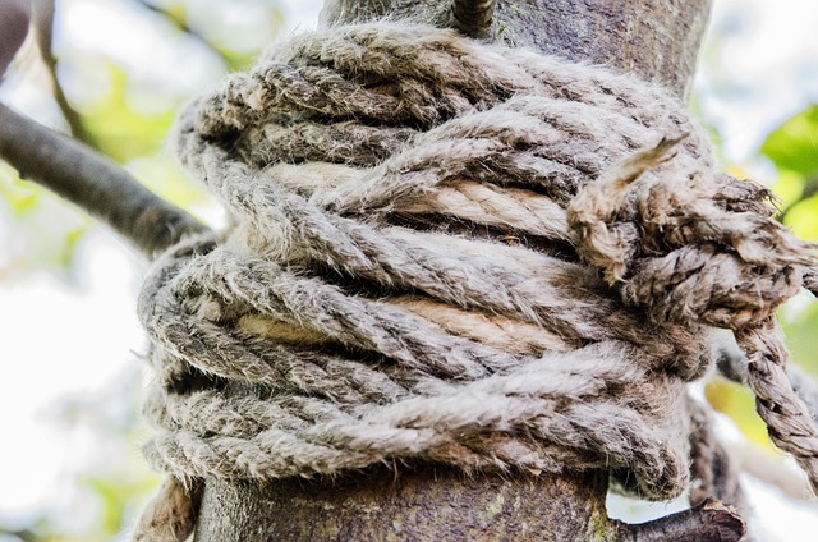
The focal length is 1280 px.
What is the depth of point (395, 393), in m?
0.266
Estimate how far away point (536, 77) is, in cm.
28.8
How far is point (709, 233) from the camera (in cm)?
26.3
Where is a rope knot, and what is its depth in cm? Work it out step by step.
Location: (688, 240)
Edges: (578, 194), (800, 286)
Span in pixels = √((800 − 578)² + (286 − 194)²) = 240 px
Physical span ≈ 5.0 cm
Distance from the camera = focal length × physical span / span in pixels = 1280 × 5.0 / 240 = 26.7 cm
